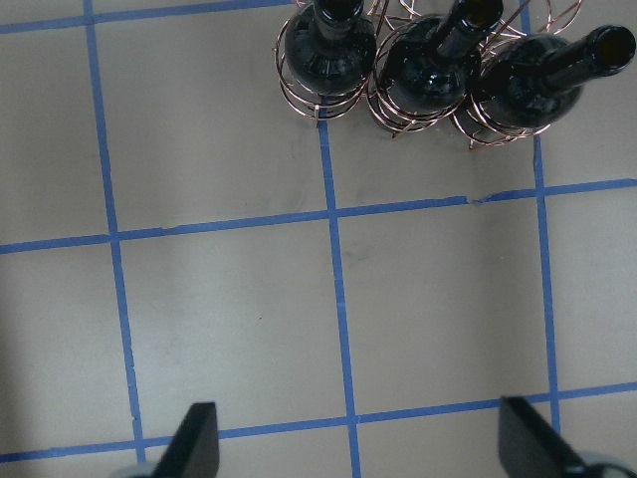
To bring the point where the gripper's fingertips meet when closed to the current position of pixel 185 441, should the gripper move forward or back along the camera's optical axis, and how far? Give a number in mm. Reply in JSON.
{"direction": "back", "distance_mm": 41}

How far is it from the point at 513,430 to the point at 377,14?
47.3cm

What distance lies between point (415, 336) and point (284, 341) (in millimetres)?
150

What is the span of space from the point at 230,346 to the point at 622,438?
18.68 inches

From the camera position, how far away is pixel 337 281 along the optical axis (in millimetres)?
520

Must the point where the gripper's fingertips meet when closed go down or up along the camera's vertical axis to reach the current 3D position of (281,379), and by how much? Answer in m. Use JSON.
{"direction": "down", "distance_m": 0.104}

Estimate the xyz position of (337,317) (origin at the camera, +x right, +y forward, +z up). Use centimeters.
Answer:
(1.5, 52.2, -9.2)

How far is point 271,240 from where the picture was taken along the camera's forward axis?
20.26 inches

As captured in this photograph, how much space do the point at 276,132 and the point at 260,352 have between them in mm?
247

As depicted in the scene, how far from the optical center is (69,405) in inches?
20.46

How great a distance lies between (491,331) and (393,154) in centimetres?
23.1

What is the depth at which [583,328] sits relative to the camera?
0.531 metres

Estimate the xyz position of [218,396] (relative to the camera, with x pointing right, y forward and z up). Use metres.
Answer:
(-0.121, 0.524, -0.183)

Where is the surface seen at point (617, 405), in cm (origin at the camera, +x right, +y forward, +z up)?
(34.5, 53.8, -20.0)

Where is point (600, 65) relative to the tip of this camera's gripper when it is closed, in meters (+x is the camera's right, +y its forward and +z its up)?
(0.149, 0.105, 0.159)

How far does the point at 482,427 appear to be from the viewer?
0.535 metres

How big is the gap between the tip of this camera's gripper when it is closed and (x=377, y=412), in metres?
0.401

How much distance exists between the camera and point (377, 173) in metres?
0.513

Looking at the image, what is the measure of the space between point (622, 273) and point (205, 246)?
0.478m

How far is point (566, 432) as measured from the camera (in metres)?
0.539

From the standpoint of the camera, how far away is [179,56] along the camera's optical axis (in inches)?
19.68

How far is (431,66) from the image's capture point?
336 millimetres
